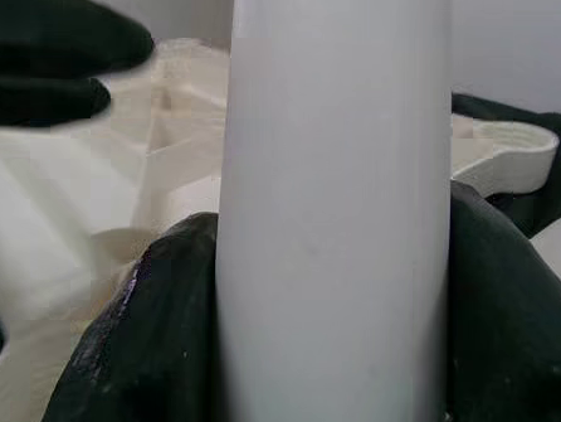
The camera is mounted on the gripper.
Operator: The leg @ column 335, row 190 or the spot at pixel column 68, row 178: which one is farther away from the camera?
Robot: spot at pixel column 68, row 178
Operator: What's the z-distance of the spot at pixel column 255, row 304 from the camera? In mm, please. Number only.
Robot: 69
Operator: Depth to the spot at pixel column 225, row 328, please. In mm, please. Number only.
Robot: 72
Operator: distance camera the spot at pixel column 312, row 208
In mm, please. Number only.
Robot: 68
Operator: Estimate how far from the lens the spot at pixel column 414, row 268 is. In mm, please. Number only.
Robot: 69
